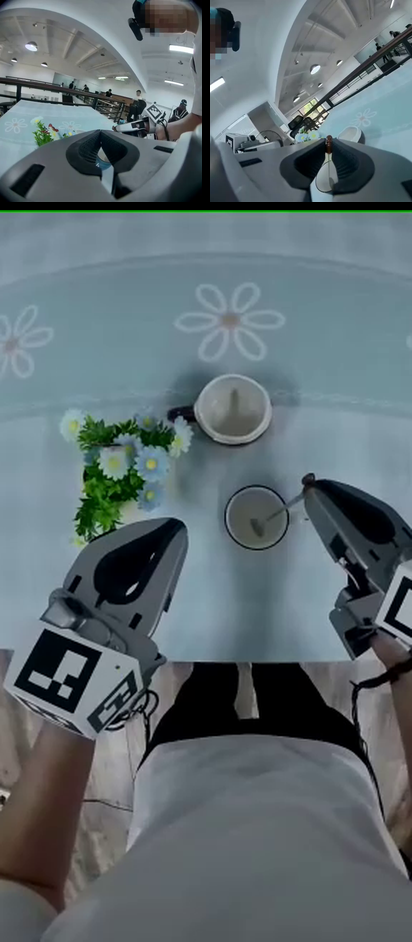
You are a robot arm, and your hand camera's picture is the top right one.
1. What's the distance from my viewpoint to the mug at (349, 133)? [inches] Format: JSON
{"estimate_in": 9.3}
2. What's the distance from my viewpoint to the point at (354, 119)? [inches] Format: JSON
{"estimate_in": 14.7}
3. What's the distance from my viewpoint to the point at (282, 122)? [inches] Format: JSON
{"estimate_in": 109.2}
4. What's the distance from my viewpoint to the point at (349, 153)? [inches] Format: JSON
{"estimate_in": 2.4}
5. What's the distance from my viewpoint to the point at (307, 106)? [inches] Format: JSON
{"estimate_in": 265.7}
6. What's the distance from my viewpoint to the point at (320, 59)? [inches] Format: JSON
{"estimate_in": 190.9}
